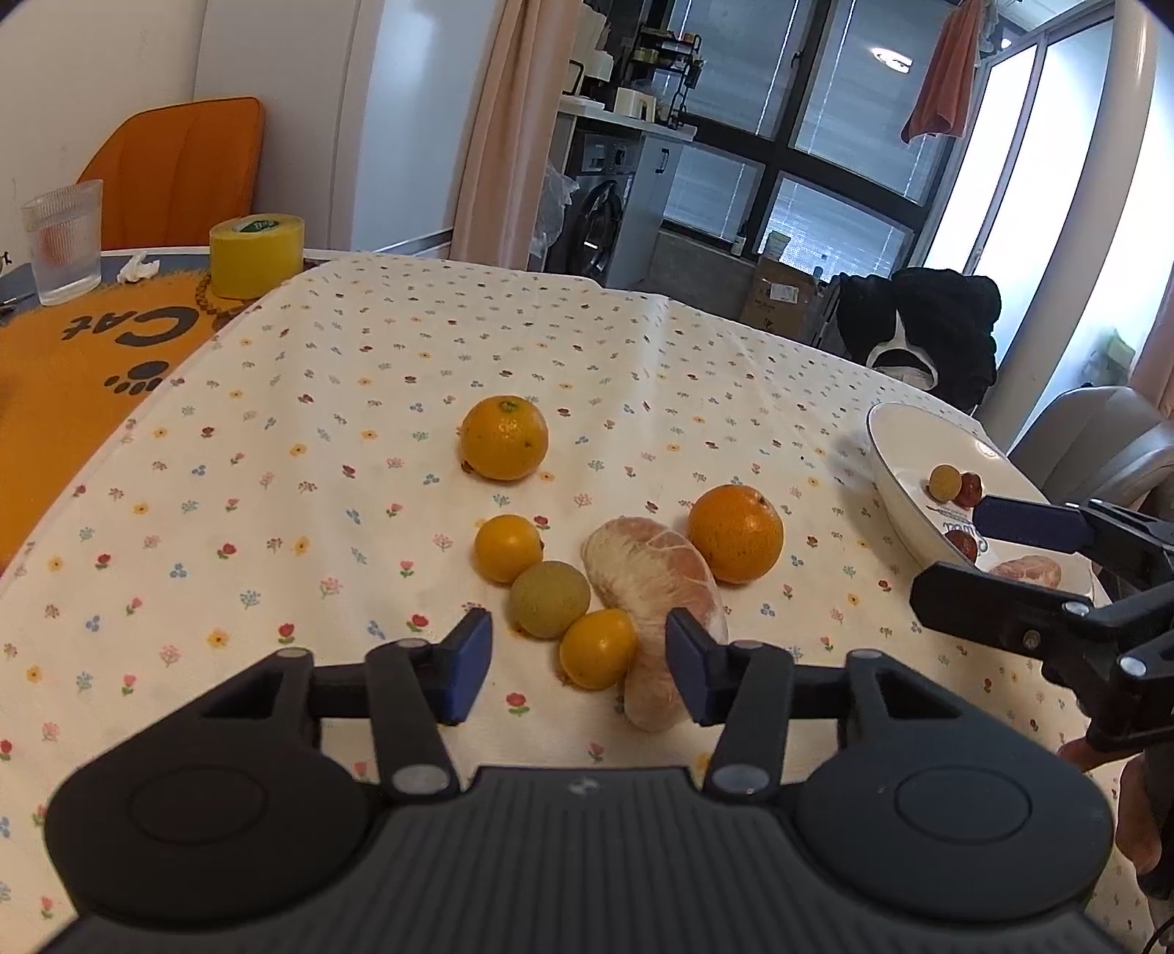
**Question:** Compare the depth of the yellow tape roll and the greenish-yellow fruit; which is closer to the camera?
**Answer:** the greenish-yellow fruit

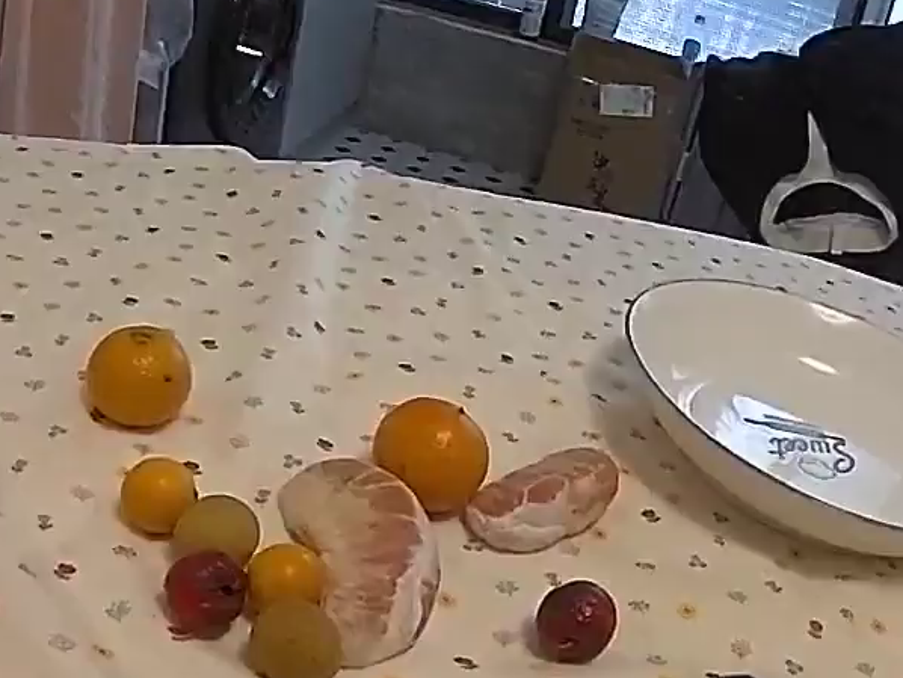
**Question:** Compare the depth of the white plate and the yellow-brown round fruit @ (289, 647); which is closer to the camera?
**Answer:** the yellow-brown round fruit

